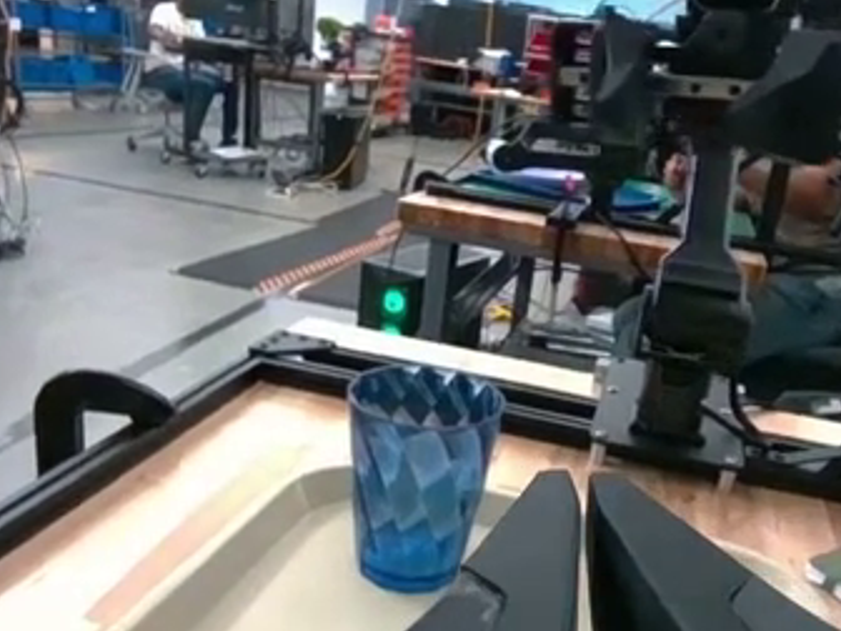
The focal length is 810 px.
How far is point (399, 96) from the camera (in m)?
5.493
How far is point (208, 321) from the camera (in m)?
3.093
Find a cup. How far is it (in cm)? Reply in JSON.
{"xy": [406, 529], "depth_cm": 43.8}
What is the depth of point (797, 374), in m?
1.604
